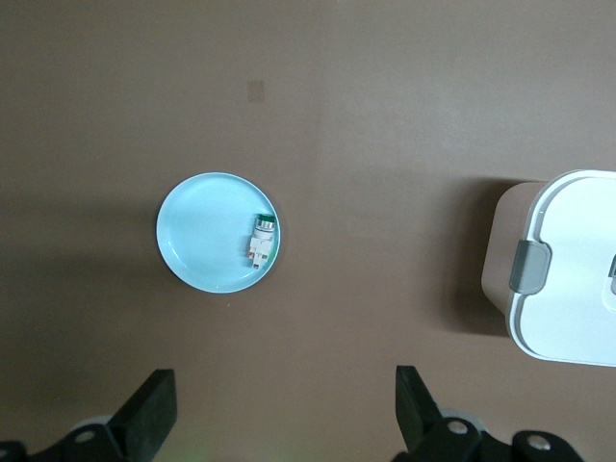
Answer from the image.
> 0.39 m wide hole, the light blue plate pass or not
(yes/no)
yes
